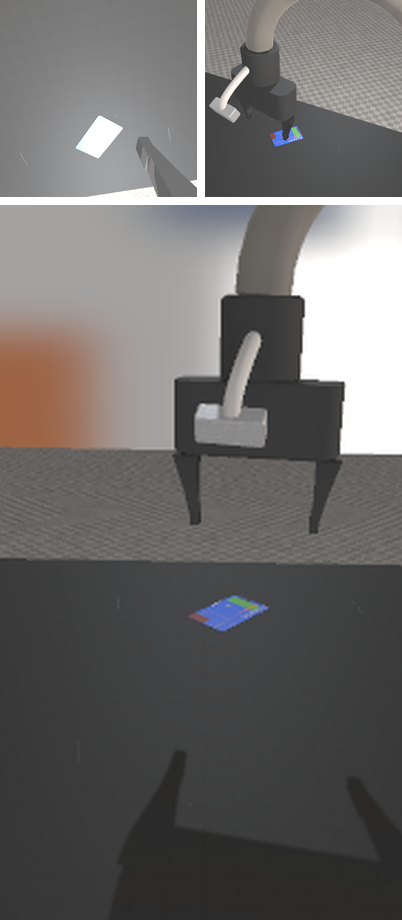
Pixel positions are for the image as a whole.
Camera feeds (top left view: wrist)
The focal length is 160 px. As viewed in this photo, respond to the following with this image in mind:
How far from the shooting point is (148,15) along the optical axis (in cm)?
22.3

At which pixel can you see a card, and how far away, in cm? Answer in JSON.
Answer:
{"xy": [99, 137], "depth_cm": 30.0}

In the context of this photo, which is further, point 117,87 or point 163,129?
point 163,129

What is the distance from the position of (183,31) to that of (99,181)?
0.324 meters

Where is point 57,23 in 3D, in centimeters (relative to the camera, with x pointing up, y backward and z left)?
(10.4, -21.7, 5.7)

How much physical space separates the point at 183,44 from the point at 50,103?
0.747 ft

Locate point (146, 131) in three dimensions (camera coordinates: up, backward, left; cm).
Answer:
(-6.1, -30.3, -9.0)

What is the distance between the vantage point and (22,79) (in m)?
0.244

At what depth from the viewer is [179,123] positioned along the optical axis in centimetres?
30.1

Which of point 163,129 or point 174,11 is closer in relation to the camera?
point 174,11

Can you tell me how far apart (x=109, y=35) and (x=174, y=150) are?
0.258 metres

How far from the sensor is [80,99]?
26.6 centimetres

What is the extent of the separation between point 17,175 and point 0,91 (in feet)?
0.628

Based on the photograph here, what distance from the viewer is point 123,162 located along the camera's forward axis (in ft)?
1.086

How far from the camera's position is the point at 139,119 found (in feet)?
0.956

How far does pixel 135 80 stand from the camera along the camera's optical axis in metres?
0.260

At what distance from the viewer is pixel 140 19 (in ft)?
0.736
